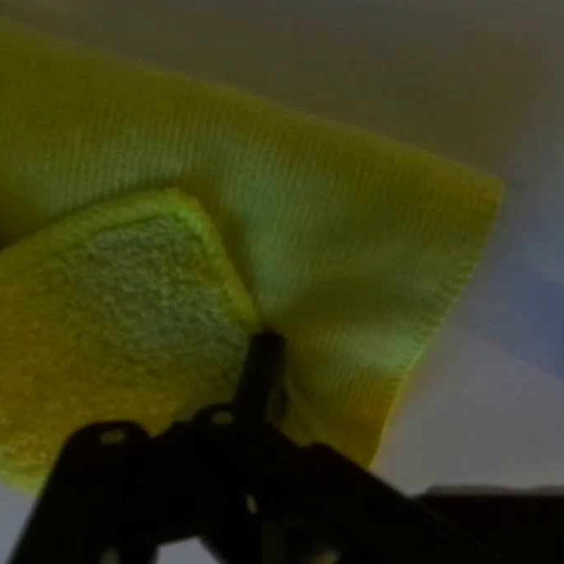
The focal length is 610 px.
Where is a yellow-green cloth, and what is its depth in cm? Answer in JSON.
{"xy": [313, 190], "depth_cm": 13.5}
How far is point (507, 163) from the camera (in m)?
0.14
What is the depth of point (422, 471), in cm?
17.2
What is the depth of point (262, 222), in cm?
13.9
